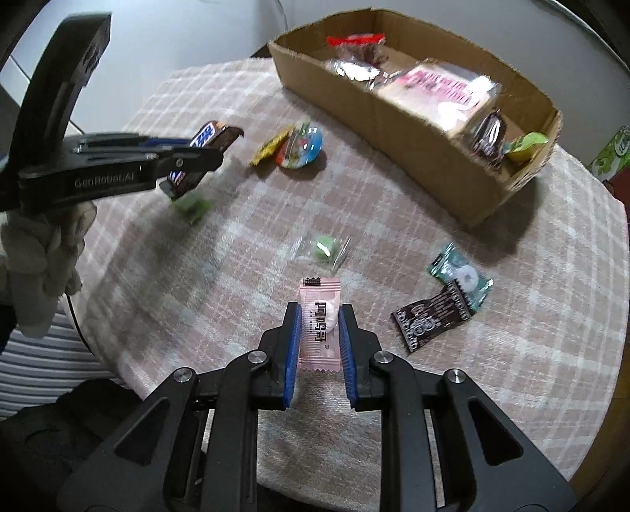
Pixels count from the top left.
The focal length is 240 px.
Q1. Report the depth value at the point at (153, 102).
A1. 29.3 cm

Q2. What's the camera's distance to the point at (256, 332)?
A2. 15.4 cm

Q3. Distance, the point at (293, 259) to the point at (114, 309)?
A3. 19.6 cm

